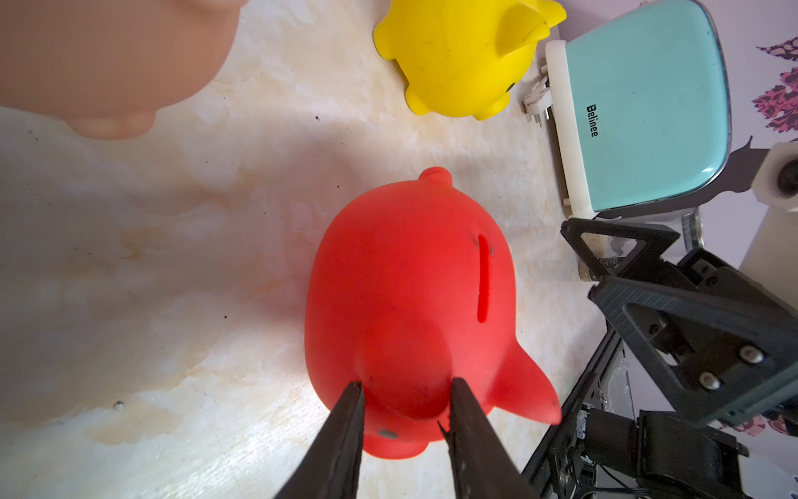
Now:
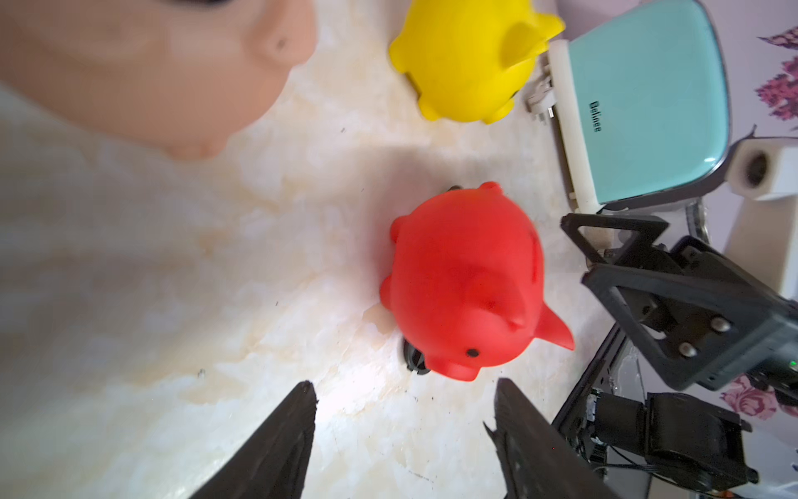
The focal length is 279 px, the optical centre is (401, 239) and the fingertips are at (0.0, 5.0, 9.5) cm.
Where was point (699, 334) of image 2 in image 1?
[724, 363]
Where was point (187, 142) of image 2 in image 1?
[94, 110]
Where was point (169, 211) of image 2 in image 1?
[84, 202]
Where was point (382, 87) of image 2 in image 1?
[364, 73]
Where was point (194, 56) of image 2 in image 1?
out of view
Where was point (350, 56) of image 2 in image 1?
[328, 35]
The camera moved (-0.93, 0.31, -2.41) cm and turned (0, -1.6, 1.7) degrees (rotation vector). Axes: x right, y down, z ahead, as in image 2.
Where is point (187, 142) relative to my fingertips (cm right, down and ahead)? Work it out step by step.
Match in image 1: (94, 110)
Lens distortion: small
With the camera's turn undone = (94, 110) rotated by (0, 1.6, -1.7) degrees = (107, 123)
Parallax in x = 107 − 187 = -80 px
Pixels from centre = 107 − 401 = -294 px
Depth = (focal length × move right − pixels from centre × move ahead) / parallax = (279 × (-0.93) − (-294) × (-2.41)) / (-80) = (-259.47 − 708.54) / (-80) = -968.01 / (-80) = 12.1 cm
Right of the camera ≈ -9.3 cm
Down from the camera ≈ -3.9 cm
Offset = (right, down, depth) − fingertips = (-9.3, -3.9, 12.1) − (0.0, 5.0, 9.5) = (-9.3, -8.9, 2.6) cm
Would closing now pinch that exact spot? no
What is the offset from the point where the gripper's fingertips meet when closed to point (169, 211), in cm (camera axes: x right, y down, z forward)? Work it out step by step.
Match in image 1: (84, 202)
Lens distortion: small
With the camera's turn undone = (84, 202) rotated by (0, 1.6, -1.7) degrees = (100, 212)
Parallax in x = 100 − 169 = -69 px
Pixels from centre = 100 − 401 = -301 px
Depth = (focal length × move right − pixels from centre × move ahead) / parallax = (279 × (-0.93) − (-301) × (-2.41)) / (-69) = (-259.47 − 725.41) / (-69) = -984.88 / (-69) = 14.3 cm
Right of the camera = (x − centre x) × depth / focal length = (169 − 401) × 14.3 / 279 = -11.9 cm
Down from the camera = (y − centre y) × depth / focal length = (211 − 239) × 14.3 / 279 = -1.4 cm
Offset = (right, down, depth) − fingertips = (-11.9, -1.4, 14.3) − (0.0, 5.0, 9.5) = (-11.9, -6.4, 4.8) cm
Would closing now pinch that exact spot? no
